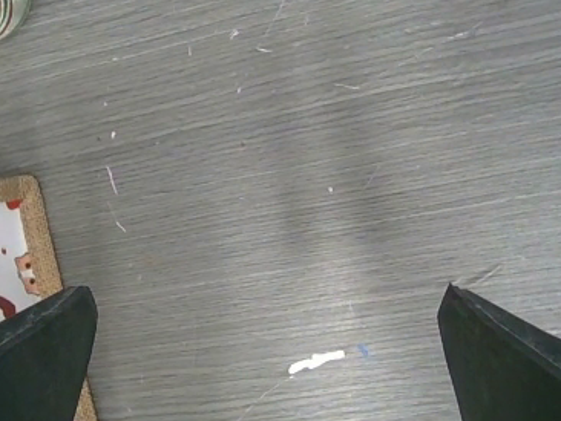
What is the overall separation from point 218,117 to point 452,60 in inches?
4.83

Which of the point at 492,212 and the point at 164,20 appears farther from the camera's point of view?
the point at 164,20

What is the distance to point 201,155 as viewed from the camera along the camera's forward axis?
32.6cm

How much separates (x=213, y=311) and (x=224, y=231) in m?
0.045

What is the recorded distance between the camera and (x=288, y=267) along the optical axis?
32.0cm

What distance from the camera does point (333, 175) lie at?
12.32 inches

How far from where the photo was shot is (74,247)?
343 millimetres

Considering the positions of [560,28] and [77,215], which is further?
[77,215]

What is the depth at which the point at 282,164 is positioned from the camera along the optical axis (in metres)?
0.318

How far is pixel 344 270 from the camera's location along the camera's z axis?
315mm

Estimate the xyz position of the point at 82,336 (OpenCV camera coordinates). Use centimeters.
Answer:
(-4.7, 3.0, 14.1)

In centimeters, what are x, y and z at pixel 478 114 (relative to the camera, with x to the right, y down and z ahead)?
(9.7, -4.7, 29.8)

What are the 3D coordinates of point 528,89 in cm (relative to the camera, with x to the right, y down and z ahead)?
(12.0, -5.8, 29.3)

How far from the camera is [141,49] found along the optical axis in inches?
12.94

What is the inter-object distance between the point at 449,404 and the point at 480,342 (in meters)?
0.208

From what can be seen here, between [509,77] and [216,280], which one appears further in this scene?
[216,280]

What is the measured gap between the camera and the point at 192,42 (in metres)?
0.323

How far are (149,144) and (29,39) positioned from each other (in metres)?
0.094

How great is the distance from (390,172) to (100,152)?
160mm

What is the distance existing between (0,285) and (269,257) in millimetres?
135

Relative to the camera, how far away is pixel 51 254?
0.339 metres
